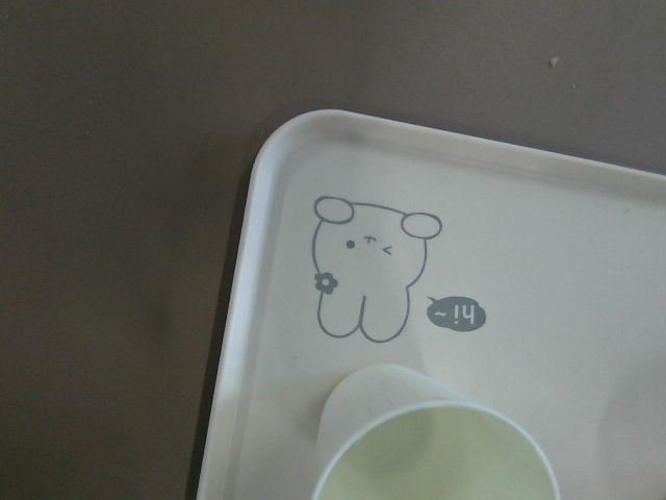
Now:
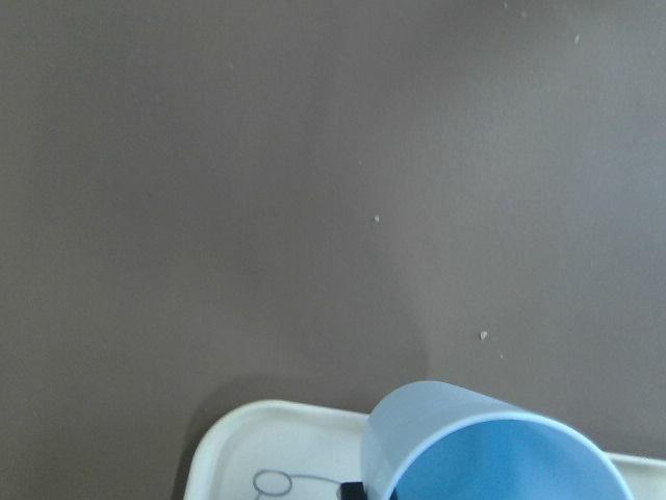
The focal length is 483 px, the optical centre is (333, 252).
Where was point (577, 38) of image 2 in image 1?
out of view
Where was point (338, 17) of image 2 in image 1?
out of view
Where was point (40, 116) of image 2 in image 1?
out of view
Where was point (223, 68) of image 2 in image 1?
out of view
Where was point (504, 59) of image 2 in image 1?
out of view
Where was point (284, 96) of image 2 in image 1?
out of view
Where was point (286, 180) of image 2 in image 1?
out of view
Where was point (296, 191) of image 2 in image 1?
out of view
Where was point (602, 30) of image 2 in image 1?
out of view
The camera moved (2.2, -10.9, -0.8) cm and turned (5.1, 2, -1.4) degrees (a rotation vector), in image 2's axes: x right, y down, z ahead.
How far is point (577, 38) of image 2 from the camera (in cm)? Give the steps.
Same point in image 1: out of view, so can't triangulate
Depth by eye ≈ 25.6 cm
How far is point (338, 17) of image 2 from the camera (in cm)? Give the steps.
Same point in image 1: out of view, so can't triangulate
Depth by eye ≈ 24.1 cm
